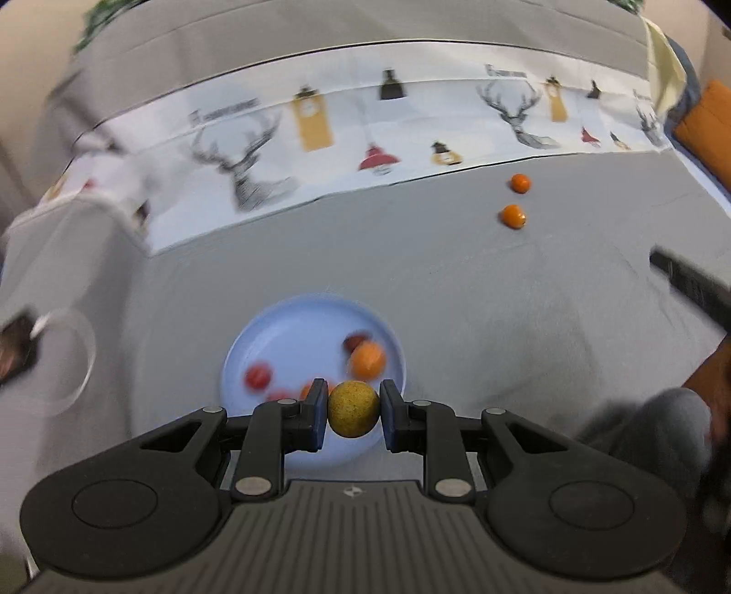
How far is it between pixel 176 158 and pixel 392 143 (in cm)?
41.5

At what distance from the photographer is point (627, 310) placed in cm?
38.4

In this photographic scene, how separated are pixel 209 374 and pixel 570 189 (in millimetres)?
699

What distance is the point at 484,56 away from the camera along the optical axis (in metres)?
0.557

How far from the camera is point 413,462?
0.310 meters

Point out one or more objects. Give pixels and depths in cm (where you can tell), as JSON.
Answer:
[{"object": "dark red fruit", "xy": [355, 341], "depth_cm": 37.8}, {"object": "sleeve", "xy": [654, 425]}, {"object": "round yellow-brown fruit", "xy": [353, 410], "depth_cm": 13.1}, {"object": "light blue plate", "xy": [283, 338], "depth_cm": 39.7}, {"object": "clear round container", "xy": [69, 357]}, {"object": "orange fruit", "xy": [368, 360], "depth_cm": 34.8}]

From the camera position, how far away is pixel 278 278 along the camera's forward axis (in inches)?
18.27

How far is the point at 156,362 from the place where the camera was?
0.392 meters

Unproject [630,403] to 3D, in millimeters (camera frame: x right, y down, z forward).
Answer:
(339, 122, 304)

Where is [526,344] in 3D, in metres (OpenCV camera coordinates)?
(0.208, 0.048, 0.376)

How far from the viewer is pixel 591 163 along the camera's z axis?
0.607m

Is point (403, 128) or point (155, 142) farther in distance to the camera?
point (403, 128)

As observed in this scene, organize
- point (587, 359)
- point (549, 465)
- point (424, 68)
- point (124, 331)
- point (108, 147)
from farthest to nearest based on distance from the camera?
point (424, 68) → point (108, 147) → point (124, 331) → point (587, 359) → point (549, 465)

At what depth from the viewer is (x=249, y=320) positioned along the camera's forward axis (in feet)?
1.396

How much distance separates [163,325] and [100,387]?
0.150 meters

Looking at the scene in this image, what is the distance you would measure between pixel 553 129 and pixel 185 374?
3.031ft

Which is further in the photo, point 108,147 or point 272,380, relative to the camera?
point 108,147

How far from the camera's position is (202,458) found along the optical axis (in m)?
0.067
